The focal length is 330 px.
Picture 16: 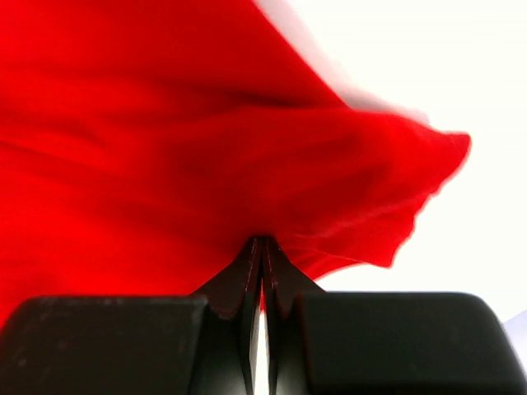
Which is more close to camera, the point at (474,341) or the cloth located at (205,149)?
the point at (474,341)
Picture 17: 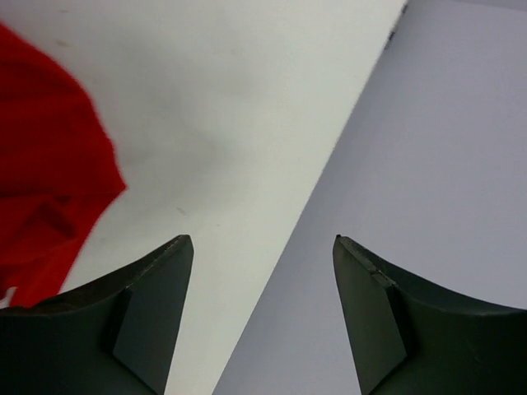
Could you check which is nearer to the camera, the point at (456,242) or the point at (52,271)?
the point at (52,271)
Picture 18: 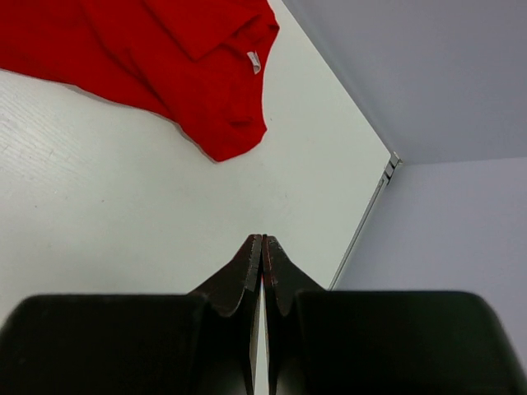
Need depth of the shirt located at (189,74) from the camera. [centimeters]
41.2 cm
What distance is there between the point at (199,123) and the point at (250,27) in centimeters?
16.9 cm
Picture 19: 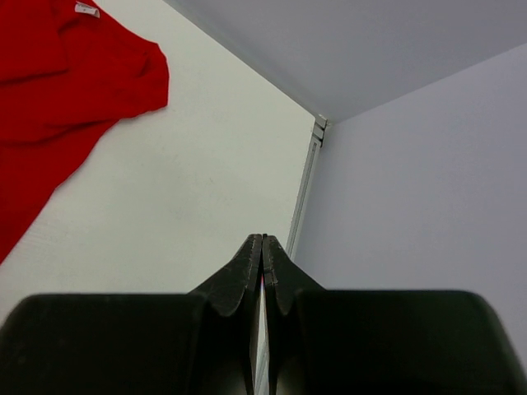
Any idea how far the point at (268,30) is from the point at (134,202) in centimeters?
37.3 cm
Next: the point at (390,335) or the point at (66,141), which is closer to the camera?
the point at (390,335)
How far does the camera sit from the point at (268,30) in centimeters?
56.2 cm
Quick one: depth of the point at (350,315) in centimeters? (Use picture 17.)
11.6 cm
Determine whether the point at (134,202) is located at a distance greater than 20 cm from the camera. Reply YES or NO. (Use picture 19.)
YES
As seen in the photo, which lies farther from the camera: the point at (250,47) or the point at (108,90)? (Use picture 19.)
the point at (250,47)
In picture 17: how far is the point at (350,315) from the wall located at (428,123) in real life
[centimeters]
30.4 cm
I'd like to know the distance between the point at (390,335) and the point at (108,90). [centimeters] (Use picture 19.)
48.2 cm
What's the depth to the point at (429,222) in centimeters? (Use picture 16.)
18.5 cm
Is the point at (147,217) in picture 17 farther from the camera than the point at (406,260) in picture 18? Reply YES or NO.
NO
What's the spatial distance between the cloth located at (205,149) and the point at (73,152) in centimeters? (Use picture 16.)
4.2 cm
